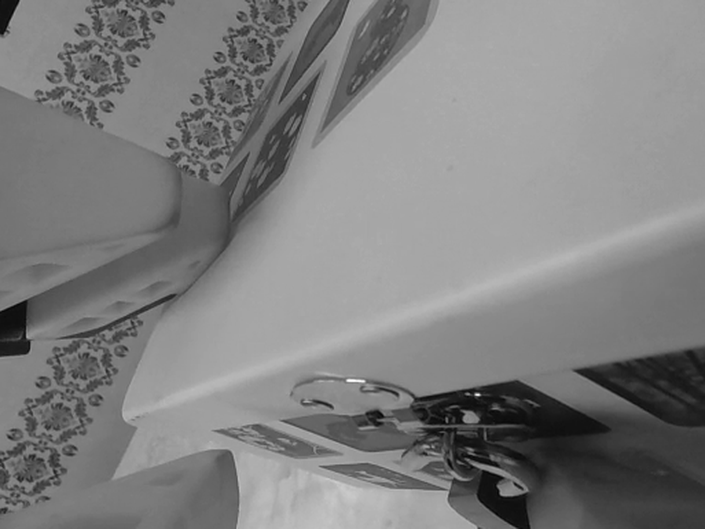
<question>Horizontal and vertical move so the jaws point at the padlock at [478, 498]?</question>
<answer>Slide 16 millimetres right and 2 millimetres down.</answer>
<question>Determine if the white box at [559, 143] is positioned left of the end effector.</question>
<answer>No.</answer>
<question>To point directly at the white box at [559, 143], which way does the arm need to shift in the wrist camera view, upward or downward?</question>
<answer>It has to go up to point at the white box at [559, 143].</answer>
